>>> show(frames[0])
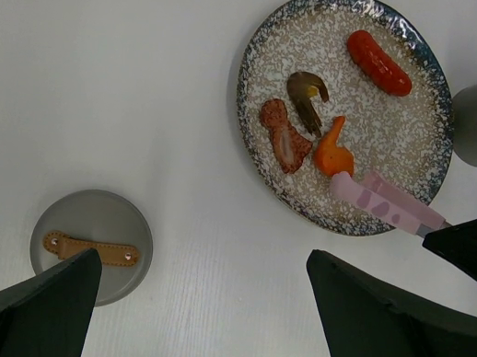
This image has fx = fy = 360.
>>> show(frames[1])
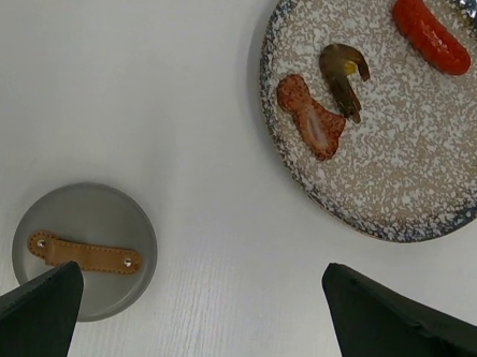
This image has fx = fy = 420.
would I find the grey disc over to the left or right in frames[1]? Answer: Left
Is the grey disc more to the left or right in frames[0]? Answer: Left
